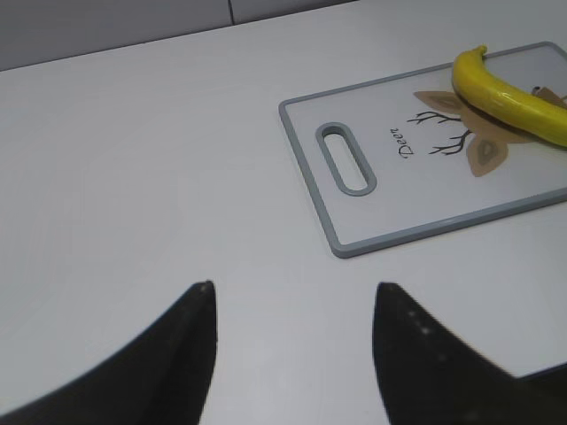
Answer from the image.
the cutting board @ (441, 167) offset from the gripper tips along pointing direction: 12.7 in
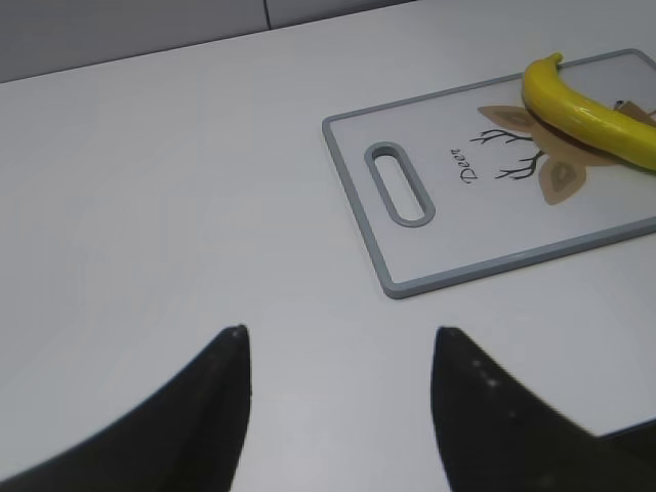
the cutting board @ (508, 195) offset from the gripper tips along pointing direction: 12.7 in
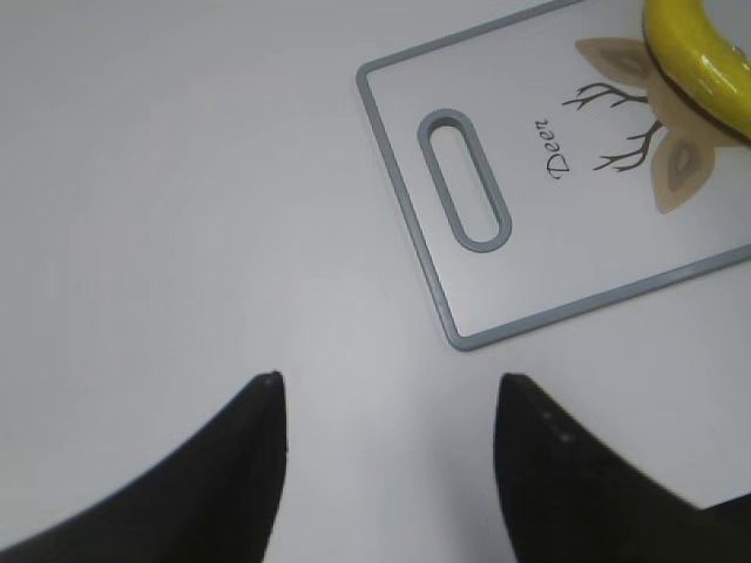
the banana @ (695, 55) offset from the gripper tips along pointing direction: 11.8 in
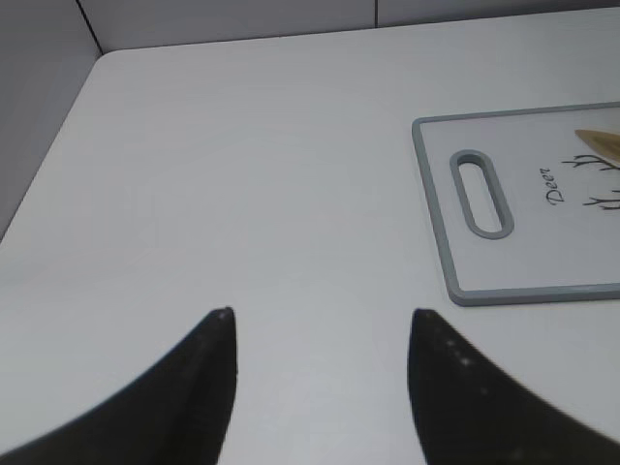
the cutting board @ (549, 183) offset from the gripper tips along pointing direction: 12.9 in
